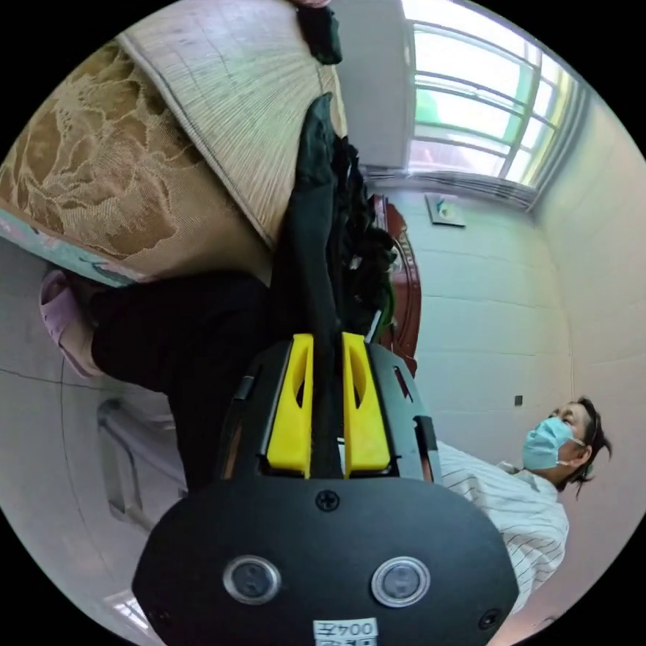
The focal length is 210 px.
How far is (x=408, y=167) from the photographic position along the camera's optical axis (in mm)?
2205

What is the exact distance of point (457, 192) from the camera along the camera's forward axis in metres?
2.354

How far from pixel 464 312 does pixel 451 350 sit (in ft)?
1.549

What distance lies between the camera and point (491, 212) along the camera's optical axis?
7.299ft

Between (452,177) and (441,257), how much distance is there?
1.291 meters

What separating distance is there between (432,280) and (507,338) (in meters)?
1.165

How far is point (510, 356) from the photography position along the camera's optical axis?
1793 mm

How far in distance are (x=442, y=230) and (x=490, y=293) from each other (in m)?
1.005

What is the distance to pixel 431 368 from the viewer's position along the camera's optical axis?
77.90 inches

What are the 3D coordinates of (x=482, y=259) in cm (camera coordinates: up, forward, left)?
(86.1, 211.7, -203.0)

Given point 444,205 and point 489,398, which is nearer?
point 489,398

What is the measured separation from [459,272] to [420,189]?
1388mm

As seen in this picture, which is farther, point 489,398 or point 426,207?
point 426,207

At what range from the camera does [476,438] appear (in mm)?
1675

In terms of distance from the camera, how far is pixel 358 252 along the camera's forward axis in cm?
110.9

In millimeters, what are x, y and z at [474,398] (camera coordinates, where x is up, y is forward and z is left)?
(-795, 1797, -1669)

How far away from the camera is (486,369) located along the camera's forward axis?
6.023ft

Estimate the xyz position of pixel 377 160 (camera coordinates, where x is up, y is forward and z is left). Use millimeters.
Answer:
(2131, 2179, -692)

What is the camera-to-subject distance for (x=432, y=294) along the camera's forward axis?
2150mm

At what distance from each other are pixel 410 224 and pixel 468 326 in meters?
1.458
